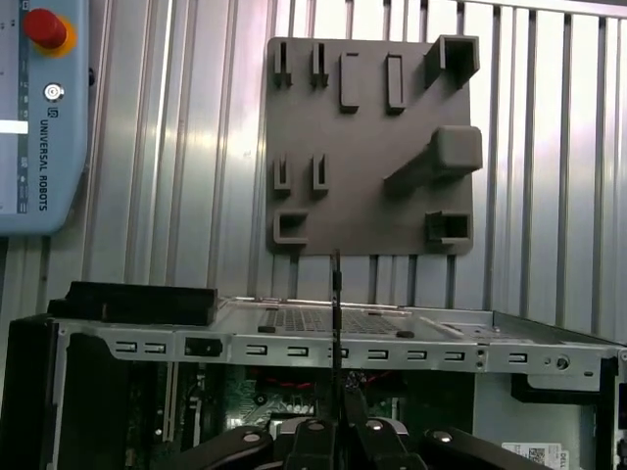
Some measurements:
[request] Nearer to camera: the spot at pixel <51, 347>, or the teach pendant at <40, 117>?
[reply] The spot at pixel <51, 347>, I think.
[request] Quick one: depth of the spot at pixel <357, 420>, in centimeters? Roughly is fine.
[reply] The depth is 12 cm.
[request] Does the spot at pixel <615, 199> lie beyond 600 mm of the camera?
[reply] No
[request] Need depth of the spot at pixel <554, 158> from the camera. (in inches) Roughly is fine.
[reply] Somewhere near 16 in.
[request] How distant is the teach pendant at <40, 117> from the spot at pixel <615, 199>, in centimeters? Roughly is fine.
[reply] About 56 cm apart.
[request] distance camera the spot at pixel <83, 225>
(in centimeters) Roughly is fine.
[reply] Approximately 37 cm.
